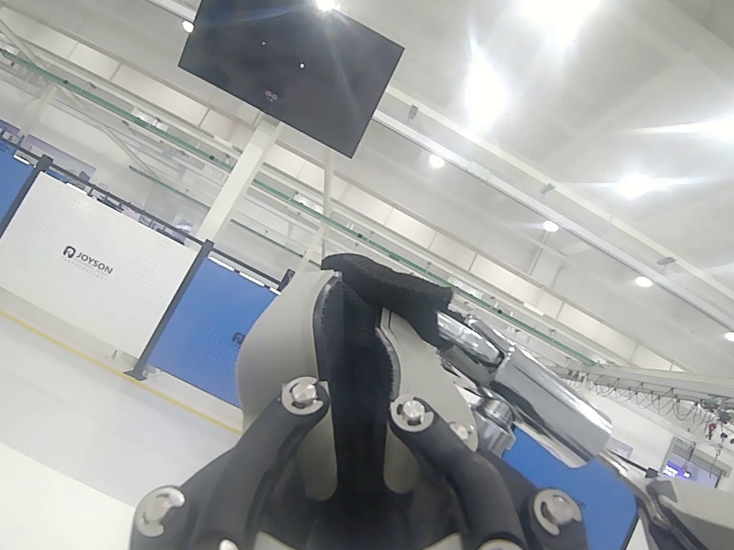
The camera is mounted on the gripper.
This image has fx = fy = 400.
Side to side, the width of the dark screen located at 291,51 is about 0.97 m.
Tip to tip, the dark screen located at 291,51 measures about 1.76 m.
